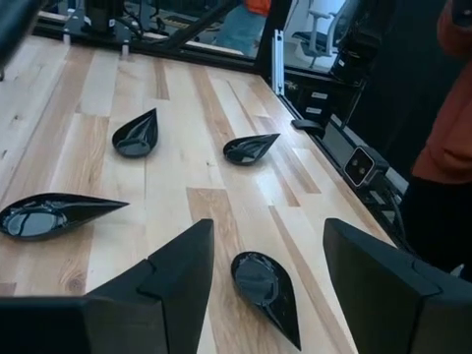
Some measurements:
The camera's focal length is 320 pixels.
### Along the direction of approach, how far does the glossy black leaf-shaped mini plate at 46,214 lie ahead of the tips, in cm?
Around 13.6 centimetres forward.

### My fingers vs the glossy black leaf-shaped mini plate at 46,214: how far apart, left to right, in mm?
Probably 170 millimetres to the left.

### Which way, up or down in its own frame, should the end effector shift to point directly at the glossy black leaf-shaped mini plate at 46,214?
Shift down.

